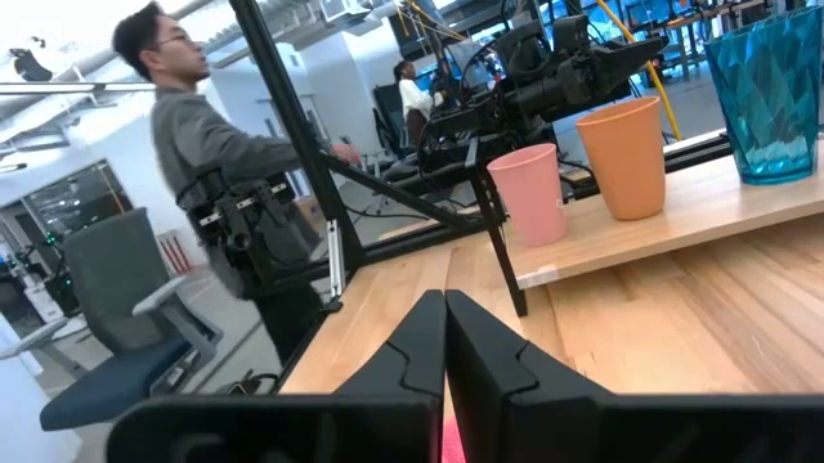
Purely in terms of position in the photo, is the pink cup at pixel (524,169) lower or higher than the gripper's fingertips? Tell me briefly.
The pink cup at pixel (524,169) is higher in the photo.
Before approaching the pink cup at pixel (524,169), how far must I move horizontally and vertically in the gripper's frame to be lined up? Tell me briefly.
Move 116 mm to the right and 38 mm down.
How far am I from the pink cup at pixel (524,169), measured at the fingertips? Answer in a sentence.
The pink cup at pixel (524,169) sits 386 mm from the gripper's fingertips.
